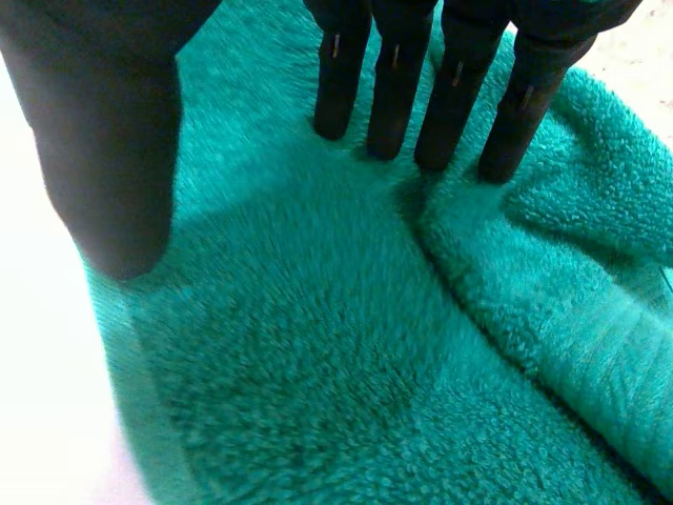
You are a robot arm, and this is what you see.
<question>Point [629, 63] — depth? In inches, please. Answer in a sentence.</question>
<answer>The estimated depth of point [629, 63] from the camera is 20.8 inches.</answer>
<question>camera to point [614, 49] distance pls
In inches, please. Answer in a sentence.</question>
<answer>From the viewpoint of this photo, point [614, 49] is 21.0 inches away.</answer>
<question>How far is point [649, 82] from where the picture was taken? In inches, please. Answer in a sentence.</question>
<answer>By my estimate, point [649, 82] is 20.6 inches from the camera.</answer>
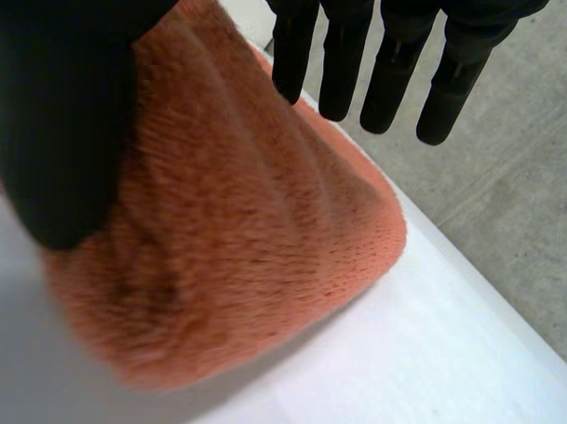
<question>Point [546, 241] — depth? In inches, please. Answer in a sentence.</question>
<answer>The estimated depth of point [546, 241] from the camera is 20.4 inches.</answer>
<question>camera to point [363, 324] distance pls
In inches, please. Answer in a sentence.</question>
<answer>From the viewpoint of this photo, point [363, 324] is 7.4 inches away.</answer>
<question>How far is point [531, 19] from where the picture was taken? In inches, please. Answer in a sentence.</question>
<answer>By my estimate, point [531, 19] is 21.8 inches from the camera.</answer>
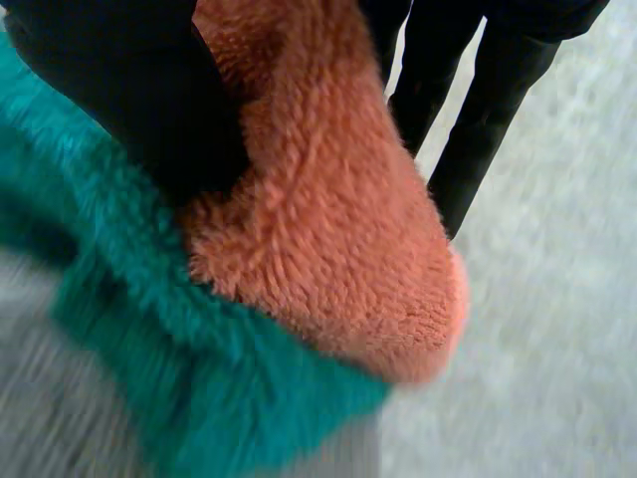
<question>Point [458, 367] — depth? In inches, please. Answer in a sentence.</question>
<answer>The estimated depth of point [458, 367] from the camera is 19.1 inches.</answer>
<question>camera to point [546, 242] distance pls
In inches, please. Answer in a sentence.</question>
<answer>From the viewpoint of this photo, point [546, 242] is 19.3 inches away.</answer>
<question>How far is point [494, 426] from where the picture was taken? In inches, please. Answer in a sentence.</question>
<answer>By my estimate, point [494, 426] is 18.7 inches from the camera.</answer>
